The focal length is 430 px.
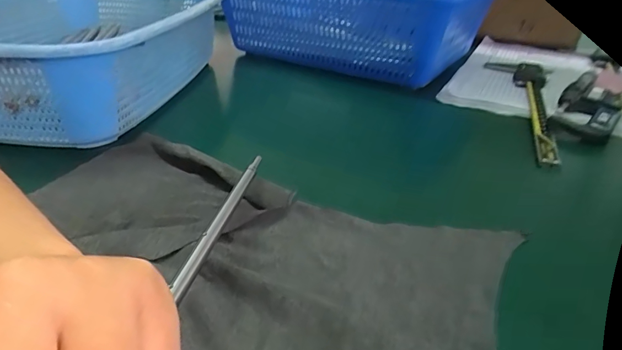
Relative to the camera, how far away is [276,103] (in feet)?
1.959

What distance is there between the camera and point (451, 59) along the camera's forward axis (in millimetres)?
548

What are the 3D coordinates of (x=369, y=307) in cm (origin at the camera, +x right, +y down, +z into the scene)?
(2.9, 6.6, 21.6)

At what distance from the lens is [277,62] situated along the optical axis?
0.575 metres

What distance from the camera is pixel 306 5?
0.492 metres

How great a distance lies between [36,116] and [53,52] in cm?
6.7

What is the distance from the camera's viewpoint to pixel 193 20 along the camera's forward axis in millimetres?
424

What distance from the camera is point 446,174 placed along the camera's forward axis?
24.20 inches

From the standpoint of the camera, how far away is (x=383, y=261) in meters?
0.245

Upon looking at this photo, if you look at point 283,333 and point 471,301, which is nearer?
point 283,333

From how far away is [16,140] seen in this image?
0.345 metres

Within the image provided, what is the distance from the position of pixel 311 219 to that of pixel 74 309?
17.4 cm

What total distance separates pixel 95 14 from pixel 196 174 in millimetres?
384

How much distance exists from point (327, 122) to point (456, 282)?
1.187 ft

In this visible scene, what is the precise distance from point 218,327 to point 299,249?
66 millimetres

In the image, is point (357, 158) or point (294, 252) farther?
point (357, 158)

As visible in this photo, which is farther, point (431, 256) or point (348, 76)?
point (348, 76)

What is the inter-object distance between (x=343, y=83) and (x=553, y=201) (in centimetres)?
38.4

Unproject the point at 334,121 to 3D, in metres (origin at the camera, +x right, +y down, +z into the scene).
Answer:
(0.030, -0.069, 0.560)

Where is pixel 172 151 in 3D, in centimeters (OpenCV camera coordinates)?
(-10.6, -1.8, 32.8)

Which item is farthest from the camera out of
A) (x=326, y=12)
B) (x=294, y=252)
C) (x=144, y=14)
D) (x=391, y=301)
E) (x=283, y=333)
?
(x=144, y=14)

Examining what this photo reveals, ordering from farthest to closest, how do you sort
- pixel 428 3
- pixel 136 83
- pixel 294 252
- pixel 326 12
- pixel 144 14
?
pixel 144 14 > pixel 326 12 > pixel 428 3 > pixel 136 83 > pixel 294 252

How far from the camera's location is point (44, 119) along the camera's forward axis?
0.329 m
